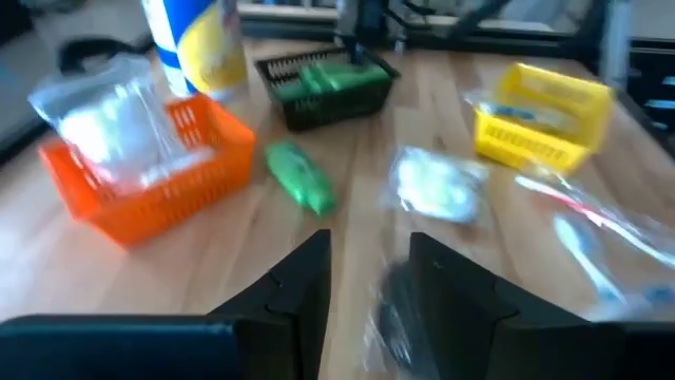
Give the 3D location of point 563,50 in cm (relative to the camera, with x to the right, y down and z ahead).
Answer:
(37.9, -24.1, 57.2)

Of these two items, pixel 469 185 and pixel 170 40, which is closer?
pixel 469 185

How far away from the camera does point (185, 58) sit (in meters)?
0.41

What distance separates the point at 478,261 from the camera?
281mm

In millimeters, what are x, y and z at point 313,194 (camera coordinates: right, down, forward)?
(-23, 2, 306)

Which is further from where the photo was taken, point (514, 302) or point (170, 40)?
point (170, 40)

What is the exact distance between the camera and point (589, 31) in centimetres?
54.8

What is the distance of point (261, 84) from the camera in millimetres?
491

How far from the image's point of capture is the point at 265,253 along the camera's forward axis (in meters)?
0.28

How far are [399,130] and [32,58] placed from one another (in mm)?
3198

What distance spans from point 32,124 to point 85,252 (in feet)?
0.72

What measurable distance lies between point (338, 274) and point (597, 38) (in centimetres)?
59.5

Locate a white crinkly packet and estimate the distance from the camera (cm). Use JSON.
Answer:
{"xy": [438, 183], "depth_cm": 31.7}

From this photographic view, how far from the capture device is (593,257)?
0.28 meters

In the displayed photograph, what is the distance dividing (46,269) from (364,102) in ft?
1.13

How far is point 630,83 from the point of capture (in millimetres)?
588

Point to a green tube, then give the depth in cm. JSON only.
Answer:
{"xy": [301, 178], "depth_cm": 31.5}

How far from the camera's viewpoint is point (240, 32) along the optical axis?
0.43m

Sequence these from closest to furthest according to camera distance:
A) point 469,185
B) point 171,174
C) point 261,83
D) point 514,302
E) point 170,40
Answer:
point 514,302
point 171,174
point 469,185
point 170,40
point 261,83
